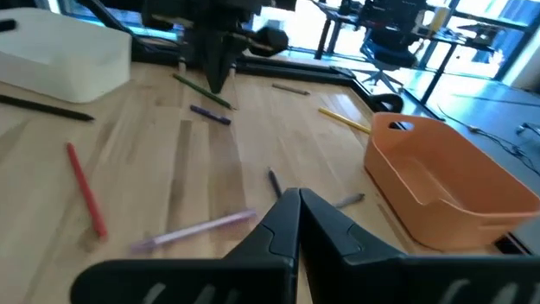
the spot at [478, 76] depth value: 433.1 cm
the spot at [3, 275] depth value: 22.4 cm
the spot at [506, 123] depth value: 321.9 cm
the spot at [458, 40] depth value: 250.3 cm
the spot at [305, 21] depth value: 334.9 cm
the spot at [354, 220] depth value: 34.6 cm
